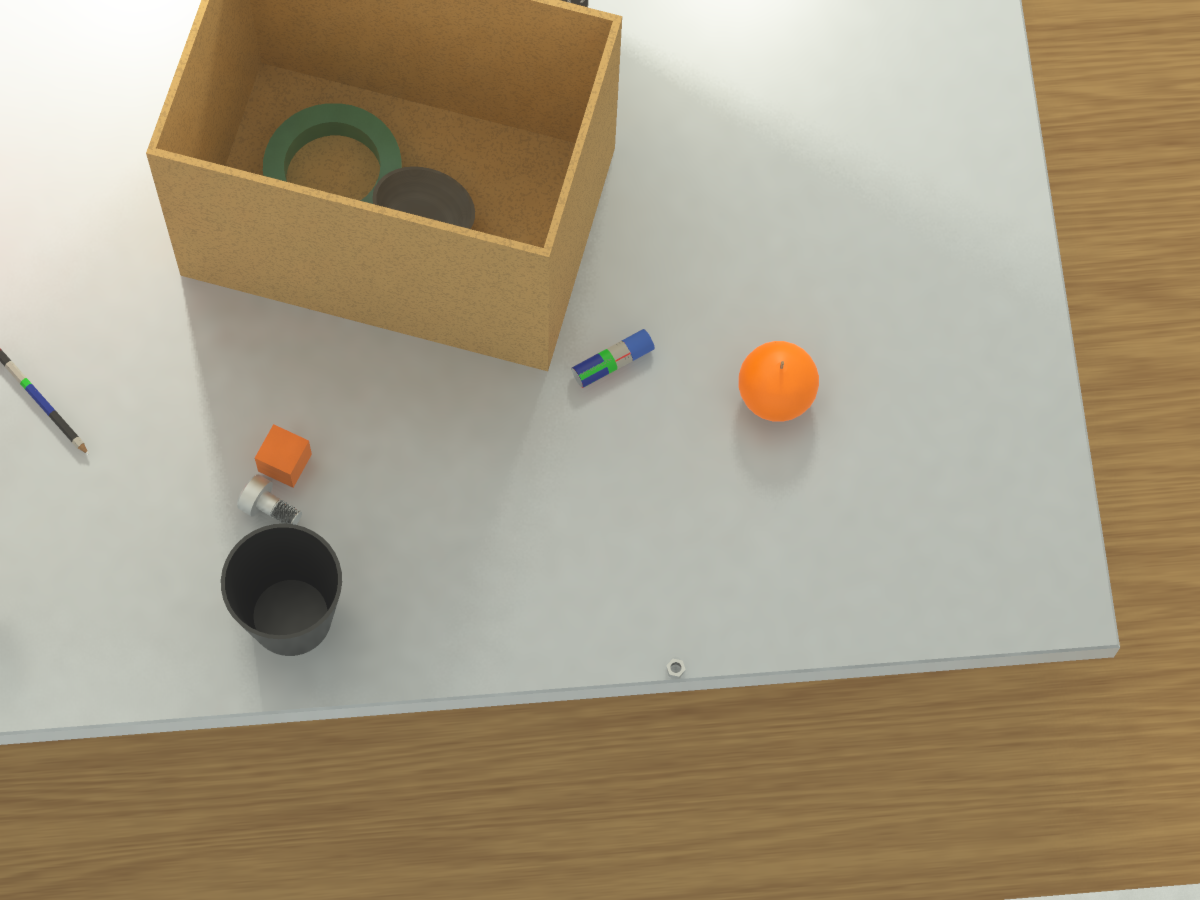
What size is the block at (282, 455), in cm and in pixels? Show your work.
Real span ≈ 3.6 cm
Edge pixels: (272, 477), (294, 434)
Span in pixels = √((294 - 272)² + (477 - 434)²) = 48 px
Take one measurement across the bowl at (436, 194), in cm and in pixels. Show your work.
Real span ≈ 7.6 cm
Edge pixels: (379, 180), (473, 204)
Span in pixels = √((473 - 379)² + (204 - 180)²) = 97 px
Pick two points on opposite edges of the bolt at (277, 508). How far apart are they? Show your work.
Real span ≈ 4.9 cm
Edge pixels: (243, 488), (298, 521)
Span in pixels = √((298 - 243)² + (521 - 488)²) = 64 px
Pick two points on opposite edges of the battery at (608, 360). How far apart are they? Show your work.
Real span ≈ 6.7 cm
Edge pixels: (575, 378), (650, 338)
Span in pixels = √((650 - 575)² + (378 - 338)²) = 85 px
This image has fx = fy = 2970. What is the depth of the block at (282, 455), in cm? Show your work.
Distance = focal length · real span / span in pixels = 2970 · 3.6 / 48 = 222.8 cm
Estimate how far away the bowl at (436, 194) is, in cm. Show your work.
Distance = focal length · real span / span in pixels = 2970 · 7.6 / 97 = 232.7 cm
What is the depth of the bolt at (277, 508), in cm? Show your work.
Distance = focal length · real span / span in pixels = 2970 · 4.9 / 64 = 227.4 cm
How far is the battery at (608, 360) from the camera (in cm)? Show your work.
Distance = focal length · real span / span in pixels = 2970 · 6.7 / 85 = 234.1 cm
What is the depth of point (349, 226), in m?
2.151
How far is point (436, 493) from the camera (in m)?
2.275
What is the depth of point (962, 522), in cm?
227.6
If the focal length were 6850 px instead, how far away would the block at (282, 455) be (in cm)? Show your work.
Distance = focal length · real span / span in pixels = 6850 · 3.6 / 48 = 513.8 cm
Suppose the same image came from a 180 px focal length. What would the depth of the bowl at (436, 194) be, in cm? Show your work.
Distance = focal length · real span / span in pixels = 180 · 7.6 / 97 = 14.1 cm
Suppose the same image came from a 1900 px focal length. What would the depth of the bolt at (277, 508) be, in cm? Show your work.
Distance = focal length · real span / span in pixels = 1900 · 4.9 / 64 = 145.5 cm
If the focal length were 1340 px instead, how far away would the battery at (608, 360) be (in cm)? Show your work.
Distance = focal length · real span / span in pixels = 1340 · 6.7 / 85 = 105.6 cm
